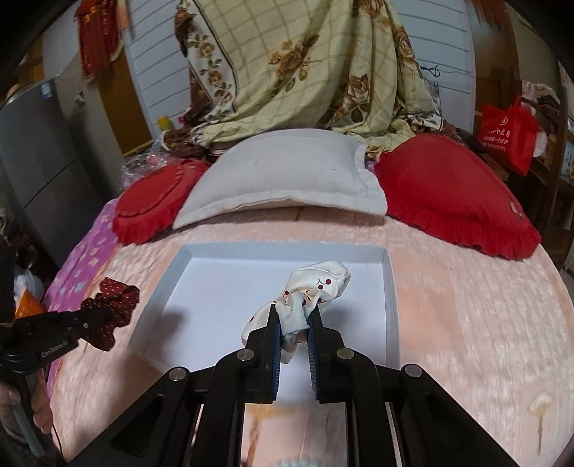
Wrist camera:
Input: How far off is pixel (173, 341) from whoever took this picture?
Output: It's 26.7 centimeters away.
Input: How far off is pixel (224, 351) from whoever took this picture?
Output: It's 25.0 centimeters away.
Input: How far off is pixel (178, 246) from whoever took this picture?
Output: It's 40.6 centimeters away.
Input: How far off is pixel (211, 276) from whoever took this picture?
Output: It's 34.2 centimeters away.
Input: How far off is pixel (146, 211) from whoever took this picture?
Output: It's 43.6 centimeters away.
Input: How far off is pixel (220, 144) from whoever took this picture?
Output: It's 73.5 centimeters away.
